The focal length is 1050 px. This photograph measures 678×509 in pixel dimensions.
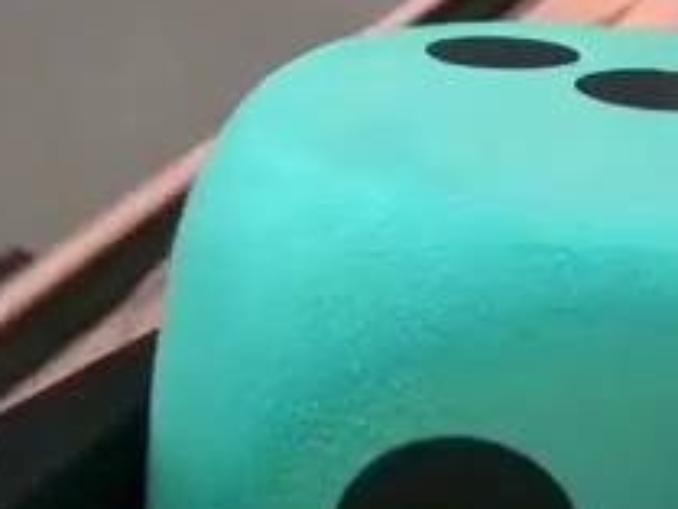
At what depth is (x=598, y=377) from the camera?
6.4cm

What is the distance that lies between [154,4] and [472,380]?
1.837m

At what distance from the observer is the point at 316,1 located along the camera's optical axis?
5.925 feet

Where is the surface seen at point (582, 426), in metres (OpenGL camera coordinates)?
(0.015, -0.011, -0.064)

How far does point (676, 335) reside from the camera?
0.205 feet

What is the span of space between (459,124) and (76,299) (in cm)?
41.8

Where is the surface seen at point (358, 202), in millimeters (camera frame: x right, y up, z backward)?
(1, 3, -71)

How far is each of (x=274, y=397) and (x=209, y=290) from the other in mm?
10

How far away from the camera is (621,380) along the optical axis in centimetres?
6.3

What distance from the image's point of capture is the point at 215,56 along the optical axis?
1752 millimetres

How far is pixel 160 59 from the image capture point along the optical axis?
69.06 inches

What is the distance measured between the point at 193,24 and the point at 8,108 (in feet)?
1.016

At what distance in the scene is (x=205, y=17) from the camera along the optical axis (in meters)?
1.800

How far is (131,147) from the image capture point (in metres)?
1.662

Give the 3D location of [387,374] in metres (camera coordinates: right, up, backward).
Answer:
(0.003, -0.007, -0.066)

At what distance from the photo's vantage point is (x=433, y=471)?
6.7 cm
